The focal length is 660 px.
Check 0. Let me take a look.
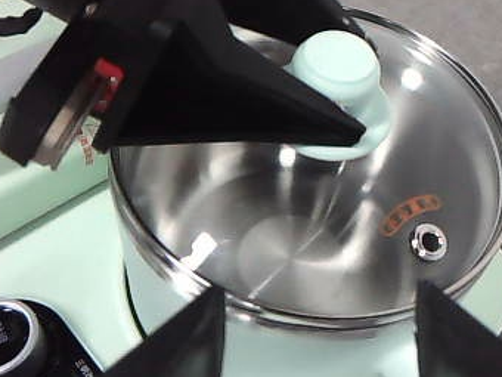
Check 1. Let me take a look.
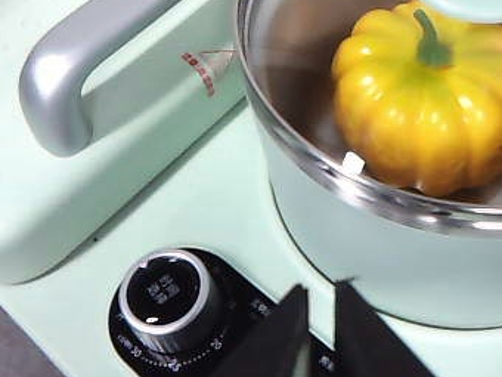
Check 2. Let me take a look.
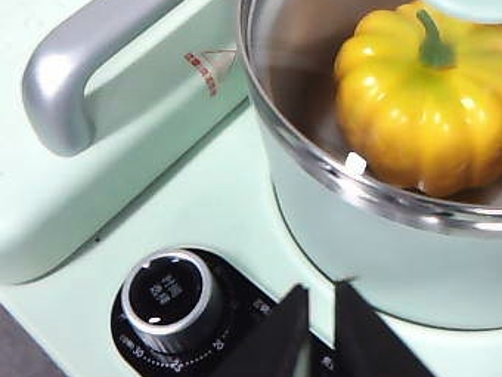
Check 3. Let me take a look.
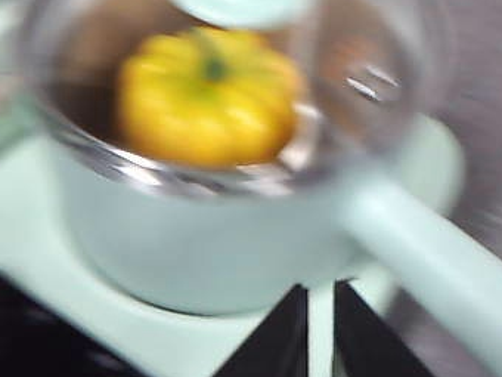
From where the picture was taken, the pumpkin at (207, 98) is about 280 mm away.
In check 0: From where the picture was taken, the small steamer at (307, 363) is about 232 mm away.
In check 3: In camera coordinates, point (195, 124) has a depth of 275 mm.
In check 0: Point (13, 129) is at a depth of 184 mm.
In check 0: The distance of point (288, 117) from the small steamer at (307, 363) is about 86 mm.
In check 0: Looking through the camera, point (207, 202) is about 308 mm away.
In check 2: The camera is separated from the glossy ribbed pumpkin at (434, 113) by 239 mm.
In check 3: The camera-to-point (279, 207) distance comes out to 216 mm.
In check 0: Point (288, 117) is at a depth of 209 mm.
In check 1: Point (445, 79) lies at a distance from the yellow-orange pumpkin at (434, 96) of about 8 mm.
